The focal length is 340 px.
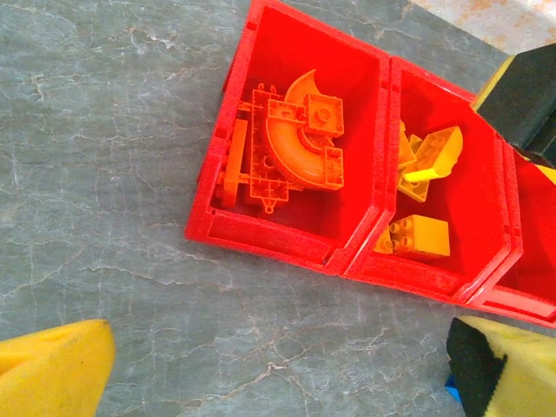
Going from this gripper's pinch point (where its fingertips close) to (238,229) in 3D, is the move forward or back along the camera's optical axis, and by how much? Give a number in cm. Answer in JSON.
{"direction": "forward", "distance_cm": 14.1}

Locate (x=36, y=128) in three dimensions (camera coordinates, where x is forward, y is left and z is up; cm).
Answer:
(24.4, 17.1, 5.8)

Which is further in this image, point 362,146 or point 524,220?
point 524,220

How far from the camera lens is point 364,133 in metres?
0.263

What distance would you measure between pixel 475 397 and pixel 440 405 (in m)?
0.263

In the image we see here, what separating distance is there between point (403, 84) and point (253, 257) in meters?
0.195

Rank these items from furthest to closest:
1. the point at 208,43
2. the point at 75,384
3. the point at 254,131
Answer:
1. the point at 208,43
2. the point at 254,131
3. the point at 75,384

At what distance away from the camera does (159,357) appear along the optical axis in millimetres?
230

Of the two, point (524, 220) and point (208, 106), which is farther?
point (524, 220)

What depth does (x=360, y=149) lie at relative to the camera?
26.2cm

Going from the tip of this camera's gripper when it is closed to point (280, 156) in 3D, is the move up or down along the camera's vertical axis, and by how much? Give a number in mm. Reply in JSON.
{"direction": "up", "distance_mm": 75}

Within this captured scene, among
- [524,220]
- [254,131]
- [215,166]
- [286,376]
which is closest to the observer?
[215,166]

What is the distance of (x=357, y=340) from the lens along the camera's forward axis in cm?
28.3

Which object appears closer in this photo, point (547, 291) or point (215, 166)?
point (215, 166)

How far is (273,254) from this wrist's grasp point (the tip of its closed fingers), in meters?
0.151

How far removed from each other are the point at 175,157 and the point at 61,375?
0.708ft

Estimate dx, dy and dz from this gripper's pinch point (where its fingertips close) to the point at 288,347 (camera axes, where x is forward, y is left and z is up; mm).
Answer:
(169, -10, -71)

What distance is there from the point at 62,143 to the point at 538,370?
0.285 metres

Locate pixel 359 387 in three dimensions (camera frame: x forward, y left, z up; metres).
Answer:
(0.272, -0.069, -0.143)

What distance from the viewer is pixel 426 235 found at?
29.5cm

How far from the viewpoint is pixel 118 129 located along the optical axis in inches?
10.40

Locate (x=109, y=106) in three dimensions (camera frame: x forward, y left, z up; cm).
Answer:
(26.7, 12.9, 8.1)

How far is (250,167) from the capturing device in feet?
0.869

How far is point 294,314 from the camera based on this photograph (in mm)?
271

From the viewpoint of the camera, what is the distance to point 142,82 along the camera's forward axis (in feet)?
0.925

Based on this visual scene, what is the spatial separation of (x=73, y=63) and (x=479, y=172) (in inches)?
13.81

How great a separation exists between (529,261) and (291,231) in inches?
11.18
